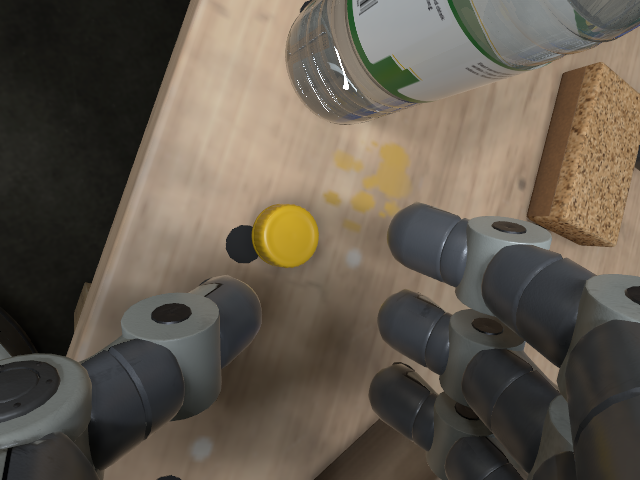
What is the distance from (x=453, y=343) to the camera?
0.436 feet

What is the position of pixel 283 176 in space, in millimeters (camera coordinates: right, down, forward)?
(-18, -32, 232)

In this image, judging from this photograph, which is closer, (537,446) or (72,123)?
(537,446)

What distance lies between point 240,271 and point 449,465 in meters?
0.127

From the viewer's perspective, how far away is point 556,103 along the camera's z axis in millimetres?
322

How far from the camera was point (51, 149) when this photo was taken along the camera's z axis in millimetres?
943

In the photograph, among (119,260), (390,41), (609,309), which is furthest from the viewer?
(119,260)

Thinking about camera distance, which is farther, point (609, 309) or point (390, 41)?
point (390, 41)

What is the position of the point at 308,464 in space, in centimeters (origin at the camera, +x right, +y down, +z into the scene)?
(-0.6, 11.9, 24.6)

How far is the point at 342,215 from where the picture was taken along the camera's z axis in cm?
24.9

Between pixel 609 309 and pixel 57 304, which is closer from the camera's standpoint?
pixel 609 309

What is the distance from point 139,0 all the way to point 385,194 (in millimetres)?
991

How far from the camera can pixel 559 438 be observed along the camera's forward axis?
9.5 cm

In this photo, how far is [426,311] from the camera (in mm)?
143

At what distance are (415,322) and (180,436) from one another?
0.134 metres

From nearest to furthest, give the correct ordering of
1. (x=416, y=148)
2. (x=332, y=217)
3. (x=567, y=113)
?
1. (x=332, y=217)
2. (x=416, y=148)
3. (x=567, y=113)

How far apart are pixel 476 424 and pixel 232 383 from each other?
12.4cm

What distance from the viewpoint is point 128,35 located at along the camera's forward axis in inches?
39.37

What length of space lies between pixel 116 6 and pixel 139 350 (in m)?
1.090

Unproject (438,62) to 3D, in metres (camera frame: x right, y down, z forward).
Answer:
(0.039, -0.059, 0.154)

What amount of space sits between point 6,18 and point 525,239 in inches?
43.56

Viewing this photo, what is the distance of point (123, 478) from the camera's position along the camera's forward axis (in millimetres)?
203

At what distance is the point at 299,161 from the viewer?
0.774 ft
